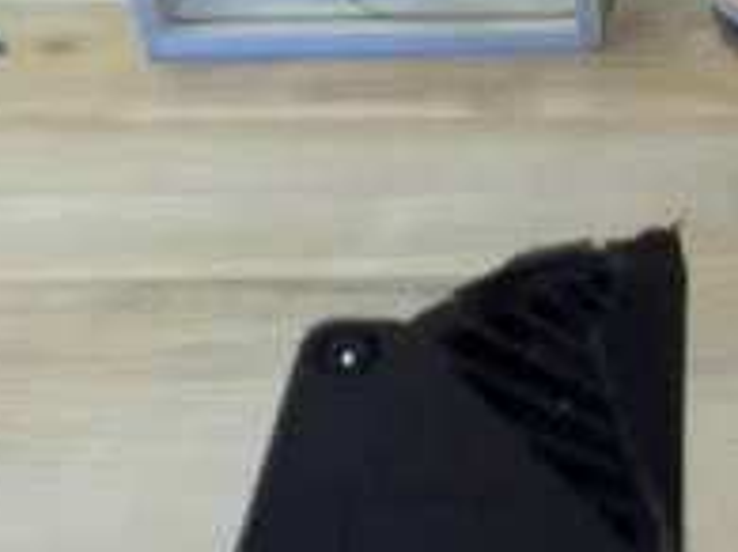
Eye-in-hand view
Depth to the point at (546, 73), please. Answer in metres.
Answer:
0.543
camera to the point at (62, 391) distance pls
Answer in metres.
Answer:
0.446
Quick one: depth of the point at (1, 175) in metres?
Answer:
0.538
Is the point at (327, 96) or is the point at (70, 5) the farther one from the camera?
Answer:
point at (70, 5)
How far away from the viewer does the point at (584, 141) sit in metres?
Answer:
0.503
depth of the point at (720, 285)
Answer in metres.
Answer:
0.433
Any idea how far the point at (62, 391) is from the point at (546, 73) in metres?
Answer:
0.217
